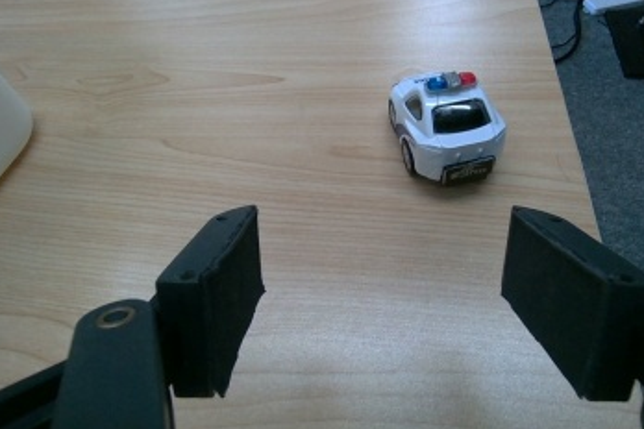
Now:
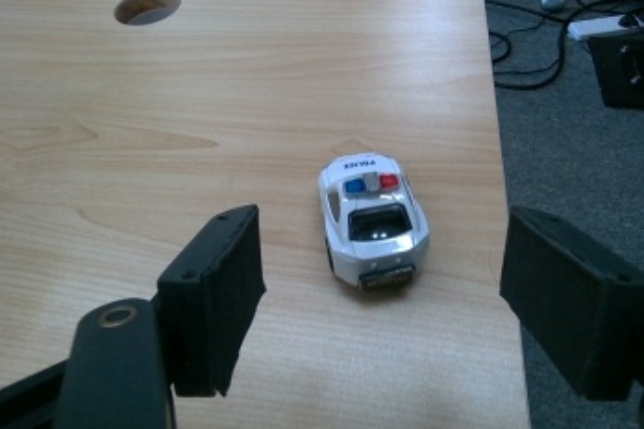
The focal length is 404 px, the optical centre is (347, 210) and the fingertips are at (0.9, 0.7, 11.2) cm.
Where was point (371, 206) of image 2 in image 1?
[452, 101]
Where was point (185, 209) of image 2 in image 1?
[262, 134]
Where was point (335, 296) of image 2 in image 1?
[415, 197]
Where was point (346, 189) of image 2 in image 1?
[428, 87]
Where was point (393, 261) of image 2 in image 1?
[475, 151]
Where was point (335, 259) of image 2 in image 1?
[418, 155]
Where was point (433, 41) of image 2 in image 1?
out of view
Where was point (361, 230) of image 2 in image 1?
[444, 123]
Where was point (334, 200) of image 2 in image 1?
[412, 104]
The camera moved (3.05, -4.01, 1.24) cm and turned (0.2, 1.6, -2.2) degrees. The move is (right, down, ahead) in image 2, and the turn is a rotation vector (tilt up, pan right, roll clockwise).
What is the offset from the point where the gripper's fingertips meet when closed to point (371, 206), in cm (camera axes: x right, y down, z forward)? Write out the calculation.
In image 1: (452, 101)
Lens distortion: small
Without the rotation = (452, 101) rotated by (-0.2, -1.6, 2.2) degrees = (444, 107)
Parallax in y = 107 - 206 = -99 px
Pixels from centre = 107 - 210 = -103 px
Depth = (focal length × move down - pixels from centre × move ahead) / parallax = (404 × (-4.01) - (-103) × 1.24) / (-99) = (-1620.04 - (-127.72)) / (-99) = -1492.32 / (-99) = 15.1 cm
Right of the camera = (x - centre x) × depth / focal length = (371 - 347) × 15.1 / 404 = 0.9 cm
Down from the camera = (y - centre y) × depth / focal length = (206 - 210) × 15.1 / 404 = -0.1 cm
From the fingertips = (right, down, depth) - fingertips = (0.9, -0.1, 15.1) - (0.9, 0.7, 11.2) = (0.0, -0.8, 3.9) cm
Would the fingertips close on that exact spot? no
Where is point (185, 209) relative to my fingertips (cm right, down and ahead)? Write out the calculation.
In image 1: (262, 134)
Lens distortion: small
Without the rotation = (262, 134) rotated by (-0.2, -1.6, 2.2) degrees = (253, 132)
Parallax in y = 132 - 209 = -77 px
Pixels from centre = 132 - 210 = -78 px
Depth = (focal length × move down - pixels from centre × move ahead) / parallax = (404 × (-4.01) - (-78) × 1.24) / (-77) = (-1620.04 - (-96.72)) / (-77) = -1523.32 / (-77) = 19.8 cm
Right of the camera = (x - centre x) × depth / focal length = (185 - 347) × 19.8 / 404 = -7.9 cm
Down from the camera = (y - centre y) × depth / focal length = (209 - 210) × 19.8 / 404 = 0.0 cm
From the fingertips = (right, down, depth) - fingertips = (-7.9, 0.0, 19.8) - (0.9, 0.7, 11.2) = (-8.8, -0.7, 8.6) cm
Would the fingertips close on that exact spot? no
